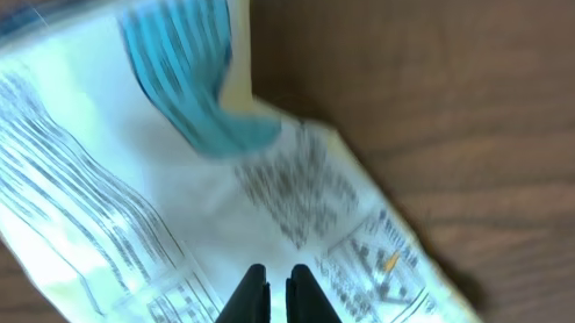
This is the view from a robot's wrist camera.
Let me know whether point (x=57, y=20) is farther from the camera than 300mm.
No.
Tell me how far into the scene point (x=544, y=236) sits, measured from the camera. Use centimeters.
17.8cm.
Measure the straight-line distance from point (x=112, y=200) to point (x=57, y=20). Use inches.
3.3in.
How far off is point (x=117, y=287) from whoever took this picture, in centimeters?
14.7cm.
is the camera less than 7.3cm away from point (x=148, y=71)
No.
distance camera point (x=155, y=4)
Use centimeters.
16.1cm.
